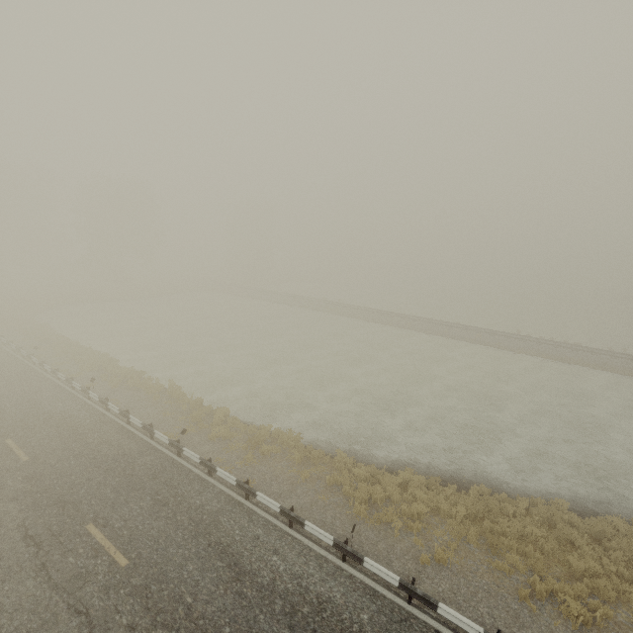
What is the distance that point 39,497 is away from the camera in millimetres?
11000

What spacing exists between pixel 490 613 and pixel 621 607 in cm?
397

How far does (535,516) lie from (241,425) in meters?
12.9

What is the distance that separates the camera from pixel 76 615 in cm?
776

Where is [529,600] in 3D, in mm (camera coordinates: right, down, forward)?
(5887, 7854, 8742)

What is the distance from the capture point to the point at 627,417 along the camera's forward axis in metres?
20.4

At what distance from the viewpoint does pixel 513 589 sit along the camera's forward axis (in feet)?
30.1

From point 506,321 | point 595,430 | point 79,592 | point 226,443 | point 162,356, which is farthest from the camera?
point 506,321

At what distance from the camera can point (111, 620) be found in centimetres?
769

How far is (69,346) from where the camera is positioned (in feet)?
81.7

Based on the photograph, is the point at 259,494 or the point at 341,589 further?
the point at 259,494

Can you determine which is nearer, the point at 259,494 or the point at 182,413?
the point at 259,494

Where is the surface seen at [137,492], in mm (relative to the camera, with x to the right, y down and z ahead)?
(-6496, 6388, 11516)

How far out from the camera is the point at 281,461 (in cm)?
1391

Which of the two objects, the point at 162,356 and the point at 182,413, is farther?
the point at 162,356

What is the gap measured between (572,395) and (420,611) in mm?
21917

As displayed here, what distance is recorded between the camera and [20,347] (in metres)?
22.5

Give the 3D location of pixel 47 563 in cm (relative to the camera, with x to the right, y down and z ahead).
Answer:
(-756, 695, 891)

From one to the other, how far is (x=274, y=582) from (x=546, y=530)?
32.2 feet

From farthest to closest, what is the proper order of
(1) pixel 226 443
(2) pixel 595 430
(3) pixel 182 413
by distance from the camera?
1. (2) pixel 595 430
2. (3) pixel 182 413
3. (1) pixel 226 443

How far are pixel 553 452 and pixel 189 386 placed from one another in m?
21.5

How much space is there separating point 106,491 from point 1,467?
470 centimetres
